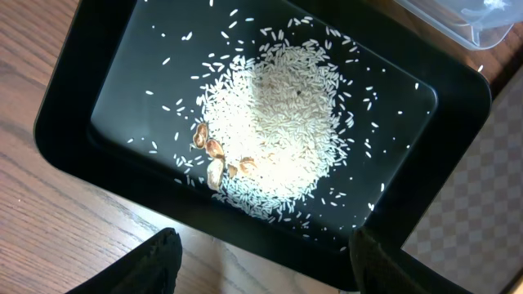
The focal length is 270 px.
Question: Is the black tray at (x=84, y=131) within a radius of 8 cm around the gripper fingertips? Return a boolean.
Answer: False

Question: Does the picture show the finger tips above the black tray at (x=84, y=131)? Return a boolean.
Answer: False

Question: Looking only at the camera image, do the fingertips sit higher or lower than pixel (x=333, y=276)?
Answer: Higher

